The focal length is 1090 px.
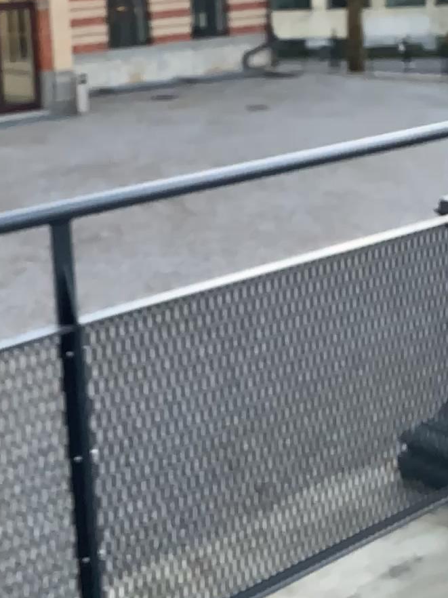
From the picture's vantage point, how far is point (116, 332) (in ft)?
6.47

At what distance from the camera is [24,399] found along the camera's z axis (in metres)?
1.88

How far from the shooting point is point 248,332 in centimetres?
220

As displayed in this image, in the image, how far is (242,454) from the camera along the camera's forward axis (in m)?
2.25

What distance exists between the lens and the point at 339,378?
240 centimetres

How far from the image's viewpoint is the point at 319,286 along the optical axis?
231 centimetres
